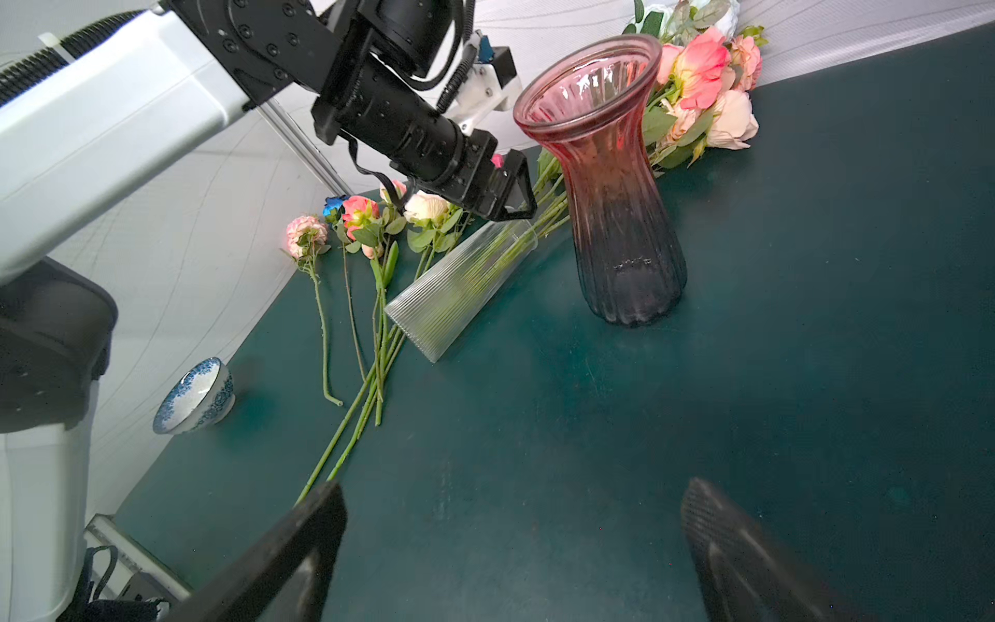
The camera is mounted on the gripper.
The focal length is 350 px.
Prompt: Along the tool's pointing axis, how far past the tip is the vase at pixel [630, 273]?
Response: 8.7in.

Prompt: What's the lateral misalignment of the vase at pixel [630, 273] relative to the jaws?
Response: 4.1in right.

